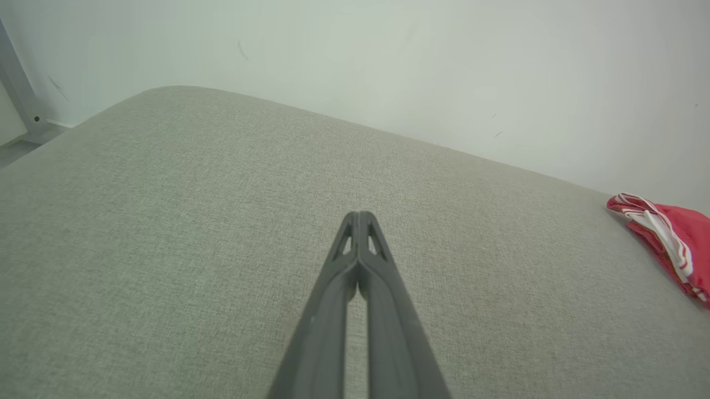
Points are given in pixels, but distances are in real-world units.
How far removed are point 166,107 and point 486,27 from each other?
0.530 m

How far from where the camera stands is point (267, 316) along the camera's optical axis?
0.171m

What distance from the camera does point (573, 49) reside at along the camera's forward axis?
1.572 feet

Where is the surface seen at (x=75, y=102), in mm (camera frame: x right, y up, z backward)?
(-643, 210, -594)

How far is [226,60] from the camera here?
52.9cm

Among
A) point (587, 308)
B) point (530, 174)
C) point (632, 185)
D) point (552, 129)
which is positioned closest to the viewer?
point (587, 308)

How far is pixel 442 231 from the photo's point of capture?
0.258 meters

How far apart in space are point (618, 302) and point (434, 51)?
18.21 inches

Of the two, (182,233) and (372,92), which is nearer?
(182,233)

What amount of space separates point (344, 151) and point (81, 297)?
0.858 ft

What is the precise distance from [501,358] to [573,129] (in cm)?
59.9

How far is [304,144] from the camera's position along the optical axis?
0.324 m

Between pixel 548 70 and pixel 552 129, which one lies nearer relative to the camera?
pixel 548 70

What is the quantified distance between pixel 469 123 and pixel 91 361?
63.8 cm

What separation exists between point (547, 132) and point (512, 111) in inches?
4.08

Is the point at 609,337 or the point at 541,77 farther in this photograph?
the point at 541,77

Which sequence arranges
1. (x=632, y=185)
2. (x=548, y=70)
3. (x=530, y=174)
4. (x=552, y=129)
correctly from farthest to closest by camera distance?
(x=632, y=185), (x=552, y=129), (x=548, y=70), (x=530, y=174)

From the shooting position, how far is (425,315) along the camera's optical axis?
193 mm

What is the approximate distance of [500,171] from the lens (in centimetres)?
41.4

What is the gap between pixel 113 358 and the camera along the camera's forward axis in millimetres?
140

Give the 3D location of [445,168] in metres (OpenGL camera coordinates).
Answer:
(0.126, 0.032, -0.362)

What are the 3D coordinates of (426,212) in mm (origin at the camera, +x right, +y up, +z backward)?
(77, -21, -274)

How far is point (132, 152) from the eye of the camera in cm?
25.7
